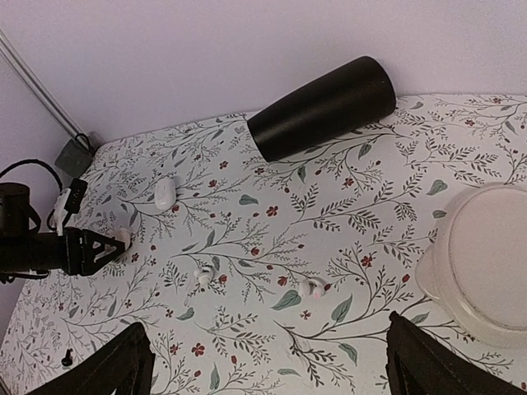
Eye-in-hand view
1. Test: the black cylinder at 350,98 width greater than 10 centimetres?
No.
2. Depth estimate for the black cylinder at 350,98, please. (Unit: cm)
35.1 centimetres.
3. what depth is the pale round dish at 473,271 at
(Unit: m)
0.208 metres.
